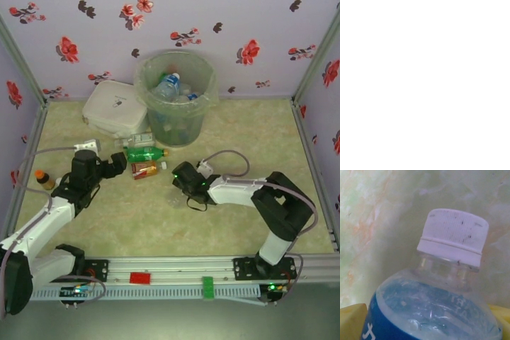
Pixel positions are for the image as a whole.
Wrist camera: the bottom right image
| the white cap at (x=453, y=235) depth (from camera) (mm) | 69 |
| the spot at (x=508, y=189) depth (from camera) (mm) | 92 |
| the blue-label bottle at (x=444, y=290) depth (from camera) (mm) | 68 |
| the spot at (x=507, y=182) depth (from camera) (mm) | 93 |
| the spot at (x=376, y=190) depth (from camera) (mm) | 129 |
